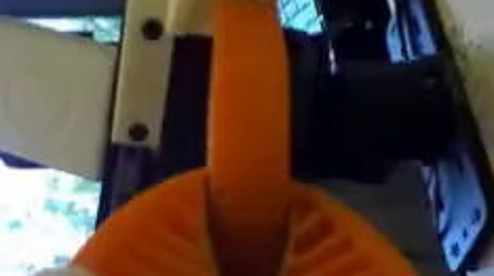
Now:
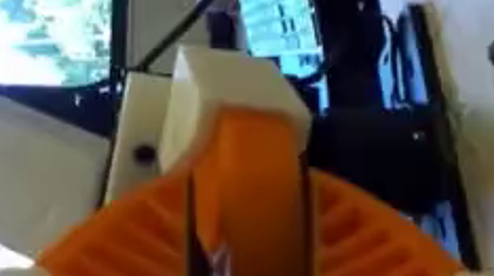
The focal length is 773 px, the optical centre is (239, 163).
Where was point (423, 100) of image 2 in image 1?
[430, 51]
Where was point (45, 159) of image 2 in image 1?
[66, 64]
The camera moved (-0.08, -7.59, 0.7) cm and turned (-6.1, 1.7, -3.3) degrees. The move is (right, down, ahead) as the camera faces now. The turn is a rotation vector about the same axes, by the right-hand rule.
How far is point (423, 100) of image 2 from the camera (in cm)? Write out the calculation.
Match in image 1: (430, 51)
Lens distortion: small
With the camera's turn undone = (430, 51) rotated by (6.1, -1.7, 3.3) degrees = (418, -23)
Shift in y = -23 − 100 = -123 px
Pixels from centre = -23 − 163 = -186 px
Depth = (focal length × move down − pixels from centre × move ahead) / shift = (773 × (-7.59) − (-186) × 0.7) / (-123) = (-5867.07 − (-130.2)) / (-123) = -5736.87 / (-123) = 46.6 cm
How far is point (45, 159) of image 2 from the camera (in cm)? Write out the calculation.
Match in image 1: (66, 64)
Lens distortion: small
With the camera's turn undone = (66, 64) rotated by (6.1, -1.7, 3.3) degrees = (47, -33)
Shift in y = -33 − 159 = -192 px
Pixels from centre = -33 − 163 = -196 px
Depth = (focal length × move down − pixels from centre × move ahead) / shift = (773 × (-7.59) − (-196) × 0.7) / (-192) = (-5867.07 − (-137.2)) / (-192) = -5729.87 / (-192) = 29.8 cm
